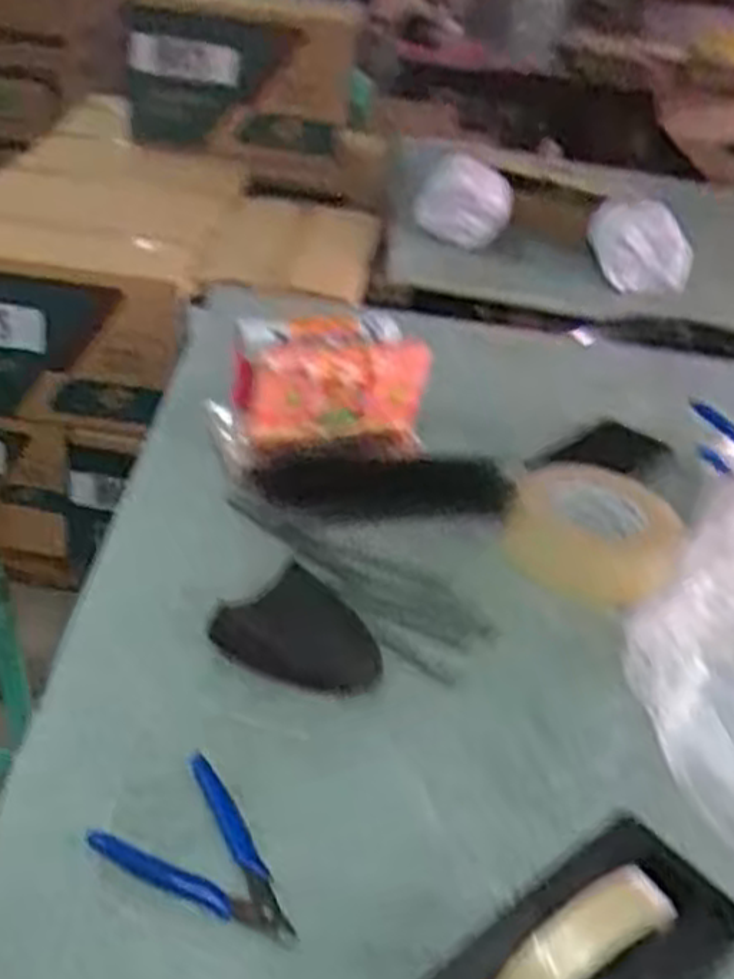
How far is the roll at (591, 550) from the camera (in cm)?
84.3
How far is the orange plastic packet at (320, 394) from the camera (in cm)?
92.5
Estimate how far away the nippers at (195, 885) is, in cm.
57.1
